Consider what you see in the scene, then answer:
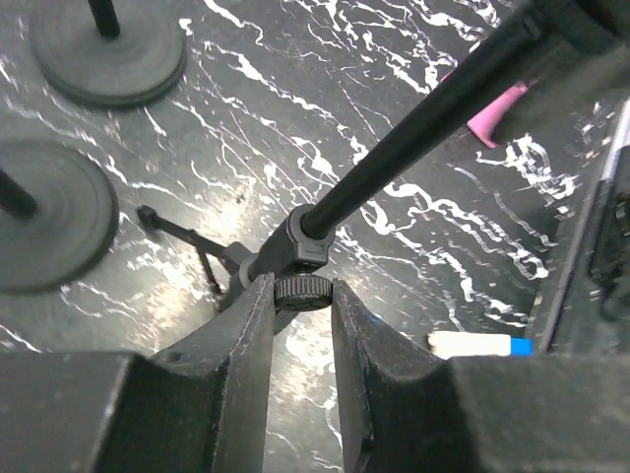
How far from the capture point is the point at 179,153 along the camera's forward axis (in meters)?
0.312

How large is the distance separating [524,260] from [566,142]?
0.172 m

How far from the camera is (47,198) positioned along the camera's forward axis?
26.0 cm

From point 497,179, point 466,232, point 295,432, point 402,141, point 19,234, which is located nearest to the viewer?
point 402,141

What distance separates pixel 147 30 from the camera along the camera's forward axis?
31.0cm

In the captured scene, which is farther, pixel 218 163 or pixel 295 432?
pixel 218 163

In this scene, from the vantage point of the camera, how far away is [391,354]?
0.251 feet

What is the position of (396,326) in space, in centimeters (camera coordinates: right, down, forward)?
(7.6, 7.5, 33.2)

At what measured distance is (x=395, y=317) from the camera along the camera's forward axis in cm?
33.4

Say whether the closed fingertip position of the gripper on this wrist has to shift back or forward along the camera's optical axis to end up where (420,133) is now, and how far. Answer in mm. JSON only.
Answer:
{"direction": "back", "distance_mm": 56}

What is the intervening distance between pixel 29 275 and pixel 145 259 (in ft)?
0.236

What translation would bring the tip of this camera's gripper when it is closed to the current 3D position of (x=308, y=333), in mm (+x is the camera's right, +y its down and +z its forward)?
(3, 57, 159)

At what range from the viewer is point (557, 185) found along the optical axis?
0.429 meters

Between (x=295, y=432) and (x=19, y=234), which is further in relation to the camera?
(x=295, y=432)

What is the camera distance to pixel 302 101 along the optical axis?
35.8 cm

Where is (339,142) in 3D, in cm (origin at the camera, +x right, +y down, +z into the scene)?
(2.9, -9.0, 35.8)

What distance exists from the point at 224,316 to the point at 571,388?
0.082m

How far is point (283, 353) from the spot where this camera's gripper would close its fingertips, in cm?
16.6

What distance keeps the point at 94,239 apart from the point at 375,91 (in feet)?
0.946

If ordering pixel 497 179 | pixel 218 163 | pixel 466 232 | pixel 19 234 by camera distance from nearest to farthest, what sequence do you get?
pixel 19 234 < pixel 218 163 < pixel 466 232 < pixel 497 179

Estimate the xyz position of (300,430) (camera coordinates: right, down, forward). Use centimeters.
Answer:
(-0.5, 14.3, 28.9)

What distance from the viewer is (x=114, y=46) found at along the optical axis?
29.8 cm

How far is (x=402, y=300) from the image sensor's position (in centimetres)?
34.0

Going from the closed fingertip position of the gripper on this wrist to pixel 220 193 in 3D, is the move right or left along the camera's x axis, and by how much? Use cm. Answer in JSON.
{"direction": "left", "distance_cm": 6.9}

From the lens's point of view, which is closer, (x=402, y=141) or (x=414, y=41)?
(x=402, y=141)

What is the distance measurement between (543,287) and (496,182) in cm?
11.7
